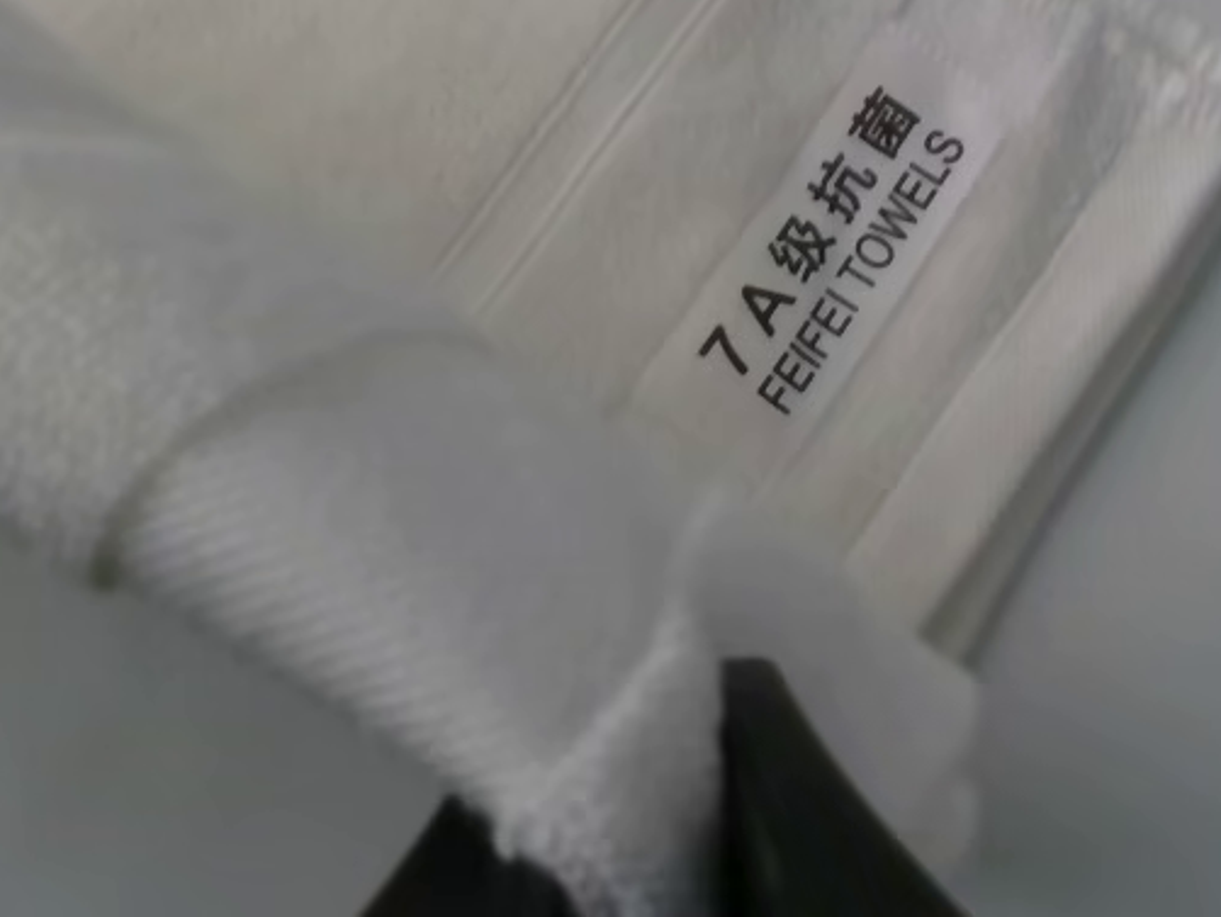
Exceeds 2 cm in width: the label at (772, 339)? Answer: Yes.
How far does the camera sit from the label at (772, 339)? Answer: ~270 mm.
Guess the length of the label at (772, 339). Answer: ~83 mm.
